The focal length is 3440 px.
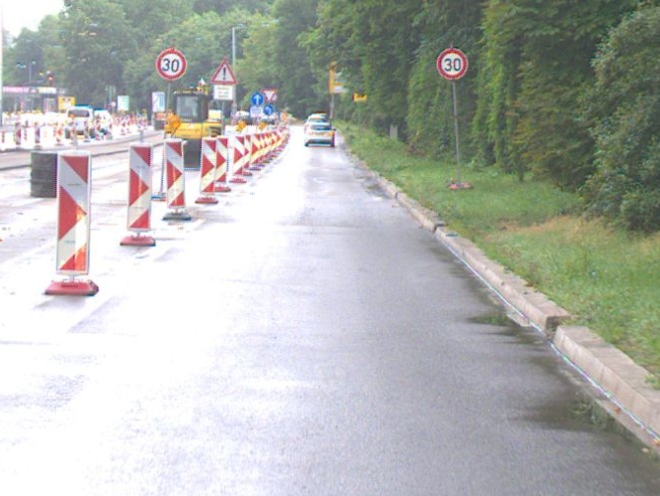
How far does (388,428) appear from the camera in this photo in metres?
17.6

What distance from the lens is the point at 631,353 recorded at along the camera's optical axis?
869 inches

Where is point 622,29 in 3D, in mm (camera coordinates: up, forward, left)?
(2777, 44036, -3743)

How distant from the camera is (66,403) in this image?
1812 centimetres

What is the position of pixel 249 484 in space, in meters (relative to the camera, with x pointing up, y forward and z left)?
(-1.01, 14.87, 0.35)

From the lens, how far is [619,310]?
26523 mm

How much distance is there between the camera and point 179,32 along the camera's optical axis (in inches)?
2647

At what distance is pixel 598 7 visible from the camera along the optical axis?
44.3 m

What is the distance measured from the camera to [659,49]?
39.3m

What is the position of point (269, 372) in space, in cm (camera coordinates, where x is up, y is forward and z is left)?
(-78, 2166, 38)

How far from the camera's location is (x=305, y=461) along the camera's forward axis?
15.7 metres

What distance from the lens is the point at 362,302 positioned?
30080mm
